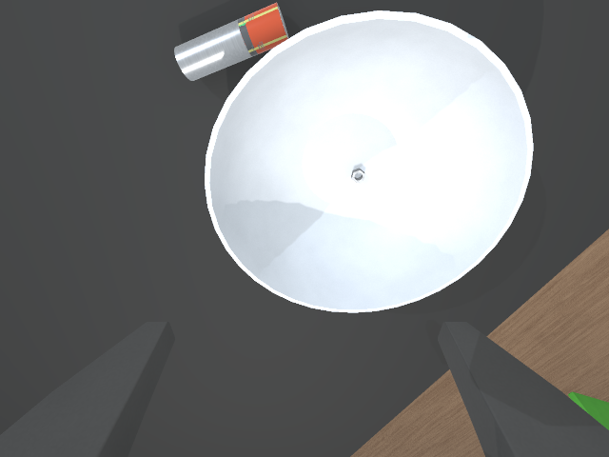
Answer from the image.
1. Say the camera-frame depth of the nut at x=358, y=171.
~23.6 centimetres
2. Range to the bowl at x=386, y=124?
~22.1 centimetres
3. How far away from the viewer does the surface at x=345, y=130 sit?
~22.4 centimetres
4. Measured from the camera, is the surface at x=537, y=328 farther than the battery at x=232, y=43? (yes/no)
Yes
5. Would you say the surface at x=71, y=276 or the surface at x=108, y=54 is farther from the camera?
The surface at x=71, y=276
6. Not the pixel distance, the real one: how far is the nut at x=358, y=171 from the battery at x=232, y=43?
~12.2 centimetres
